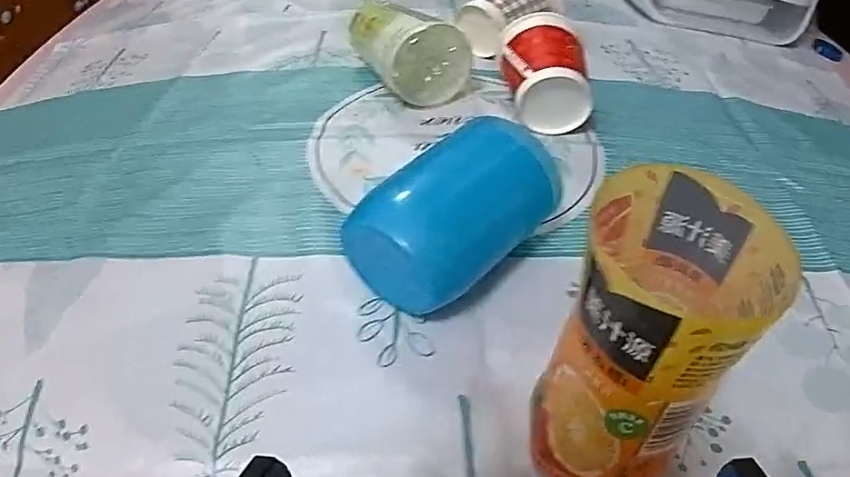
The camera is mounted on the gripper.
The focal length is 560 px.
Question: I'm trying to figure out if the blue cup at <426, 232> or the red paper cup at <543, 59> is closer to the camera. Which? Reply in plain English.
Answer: Of the blue cup at <426, 232> and the red paper cup at <543, 59>, the camera is closer to the blue cup.

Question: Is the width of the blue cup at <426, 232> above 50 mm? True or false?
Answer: true

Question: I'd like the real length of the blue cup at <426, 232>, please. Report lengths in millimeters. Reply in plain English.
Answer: Measured along its longest side, the blue cup at <426, 232> is about 113 mm.

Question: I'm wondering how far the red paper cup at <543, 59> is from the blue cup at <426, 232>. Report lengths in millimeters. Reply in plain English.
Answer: The distance of the blue cup at <426, 232> from the red paper cup at <543, 59> is about 191 mm.

